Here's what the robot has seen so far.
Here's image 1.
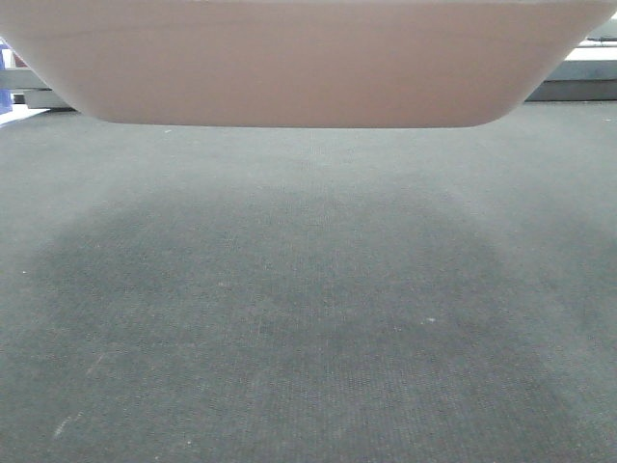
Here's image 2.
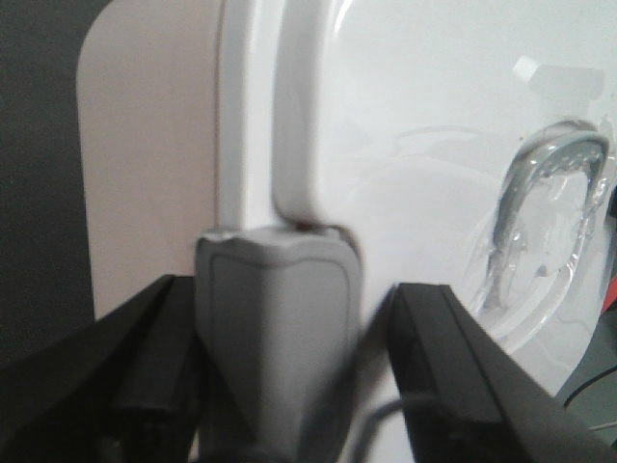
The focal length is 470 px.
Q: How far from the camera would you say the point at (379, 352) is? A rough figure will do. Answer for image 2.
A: ~11 cm.
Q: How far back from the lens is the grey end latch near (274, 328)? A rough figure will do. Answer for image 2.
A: ~8 cm.
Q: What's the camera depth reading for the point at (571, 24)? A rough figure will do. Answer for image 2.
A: ~13 cm.
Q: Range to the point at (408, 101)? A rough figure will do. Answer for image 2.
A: ~10 cm.
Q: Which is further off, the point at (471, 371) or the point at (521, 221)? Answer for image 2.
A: The point at (521, 221).
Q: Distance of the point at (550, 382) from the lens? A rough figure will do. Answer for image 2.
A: ~24 cm.
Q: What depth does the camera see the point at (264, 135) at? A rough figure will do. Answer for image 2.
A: ~9 cm.
